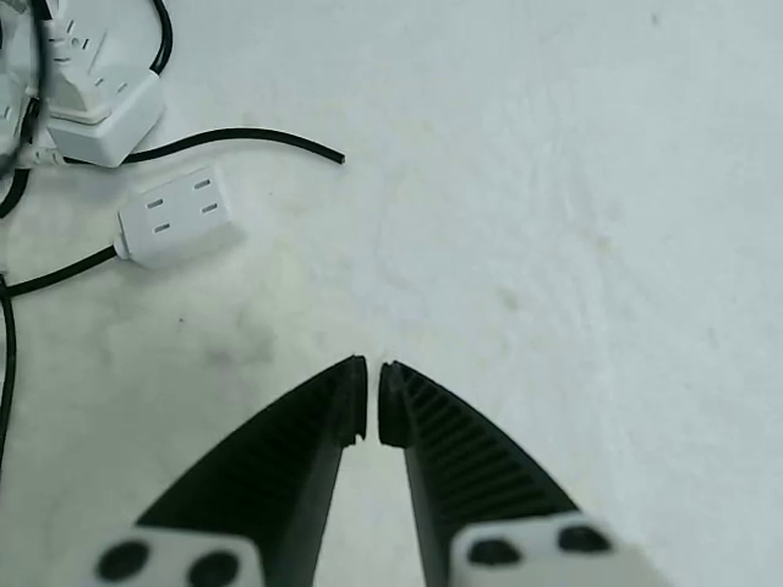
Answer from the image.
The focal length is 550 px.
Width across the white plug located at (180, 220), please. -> Just about 0.031 m.
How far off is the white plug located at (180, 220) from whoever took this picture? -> Around 0.231 m.
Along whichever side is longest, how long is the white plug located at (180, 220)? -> Somewhere around 0.054 m.
